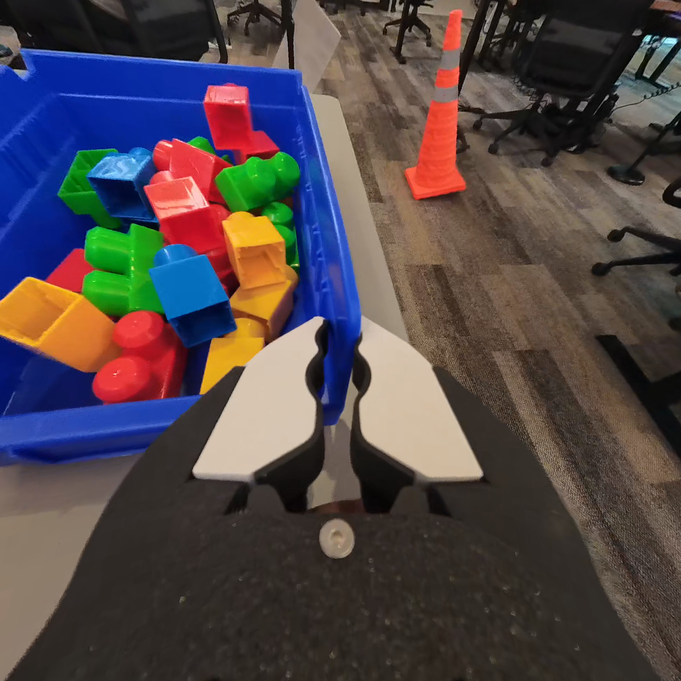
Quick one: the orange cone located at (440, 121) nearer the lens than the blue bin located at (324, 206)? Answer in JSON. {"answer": false}
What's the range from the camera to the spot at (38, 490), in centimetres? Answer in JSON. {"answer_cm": 15.2}
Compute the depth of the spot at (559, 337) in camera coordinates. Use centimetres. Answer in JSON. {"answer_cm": 120.8}
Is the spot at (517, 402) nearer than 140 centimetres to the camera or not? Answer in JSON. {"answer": true}
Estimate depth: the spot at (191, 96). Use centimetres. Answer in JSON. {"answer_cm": 25.3}
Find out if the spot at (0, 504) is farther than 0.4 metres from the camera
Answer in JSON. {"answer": false}
